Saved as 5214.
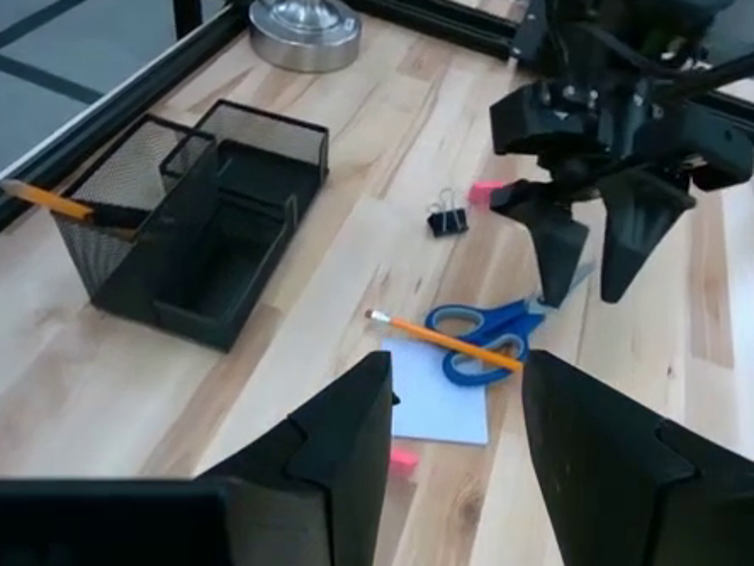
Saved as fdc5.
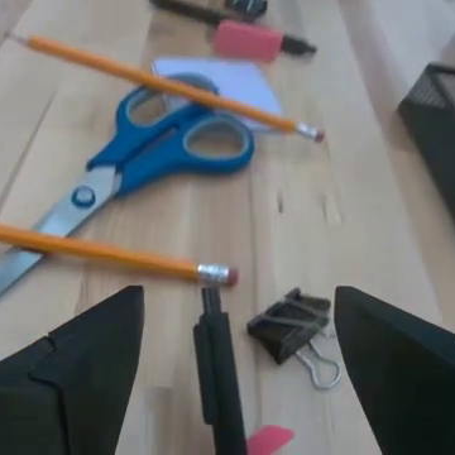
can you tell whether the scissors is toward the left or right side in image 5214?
Right

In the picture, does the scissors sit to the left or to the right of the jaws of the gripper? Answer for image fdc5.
Left

